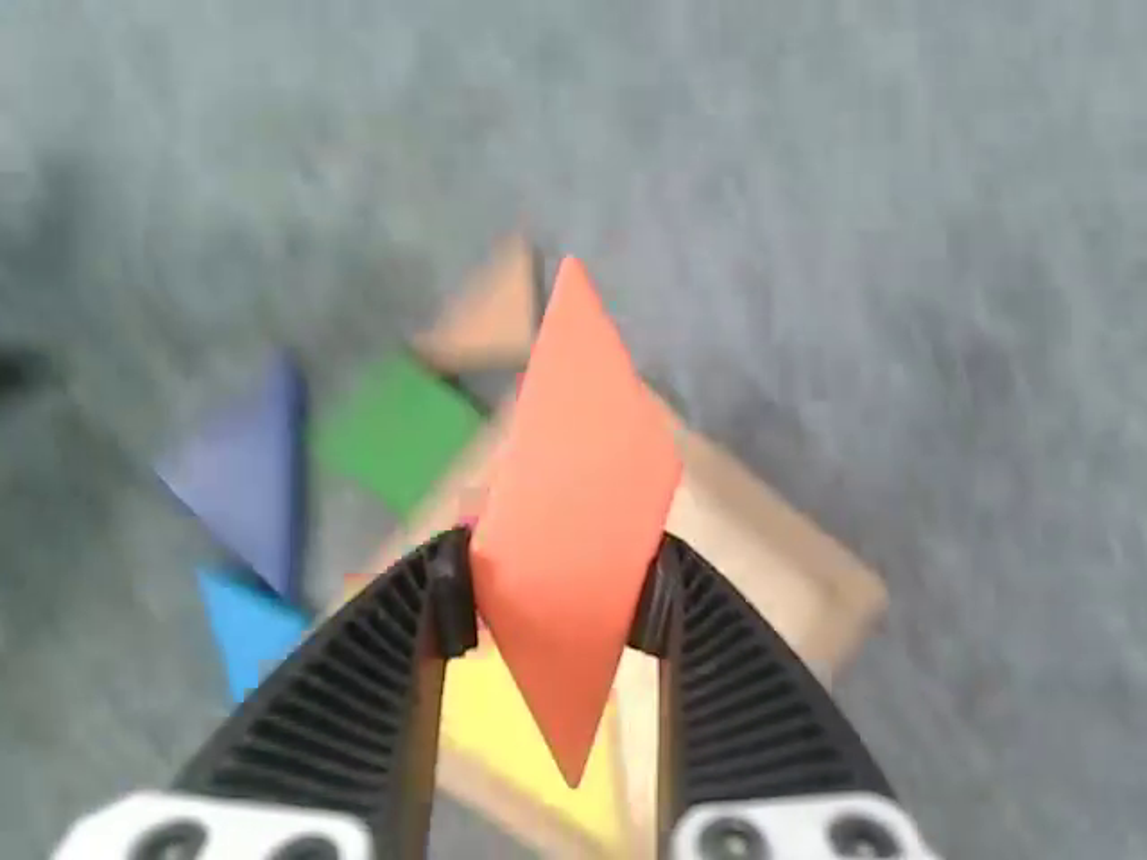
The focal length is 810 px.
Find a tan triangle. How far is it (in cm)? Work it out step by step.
Location: (484, 330)
Opposite edges: (450, 371), (534, 276)
Span in pixels = sqrt((534 - 450)**2 + (371 - 276)**2) = 127 px
Physical span ~ 3.7 cm
Depth = focal length * physical span / span in pixels = 810 * 3.7 / 127 = 23.6 cm
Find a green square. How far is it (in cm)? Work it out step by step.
Location: (391, 438)
Opposite edges: (356, 478), (437, 378)
Span in pixels = sqrt((437 - 356)**2 + (478 - 378)**2) = 129 px
Physical span ~ 3.4 cm
Depth = focal length * physical span / span in pixels = 810 * 3.4 / 129 = 21.3 cm
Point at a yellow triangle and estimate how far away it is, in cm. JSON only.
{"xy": [488, 724], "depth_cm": 22.4}
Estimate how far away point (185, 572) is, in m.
0.221
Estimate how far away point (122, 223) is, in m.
0.220
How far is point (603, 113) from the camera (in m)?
0.240
